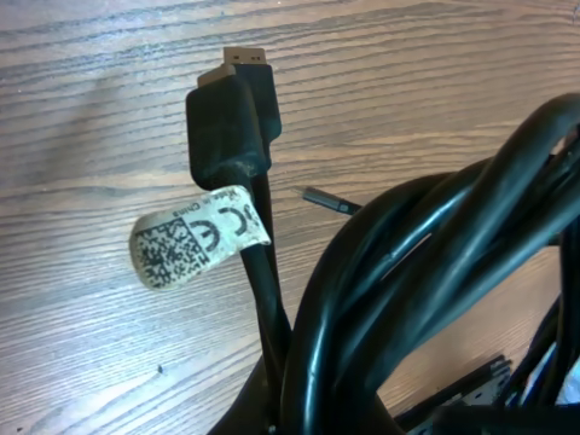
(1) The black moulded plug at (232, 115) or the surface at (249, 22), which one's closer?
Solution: the black moulded plug at (232, 115)
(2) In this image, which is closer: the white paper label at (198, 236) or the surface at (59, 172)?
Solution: the white paper label at (198, 236)
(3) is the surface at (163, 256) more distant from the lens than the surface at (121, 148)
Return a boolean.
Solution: false
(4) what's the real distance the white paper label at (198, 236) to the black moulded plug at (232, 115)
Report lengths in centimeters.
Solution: 3.7 cm
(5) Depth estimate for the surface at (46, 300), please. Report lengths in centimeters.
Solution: 27.4 cm
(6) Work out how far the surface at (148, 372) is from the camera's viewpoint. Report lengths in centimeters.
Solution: 32.3 cm
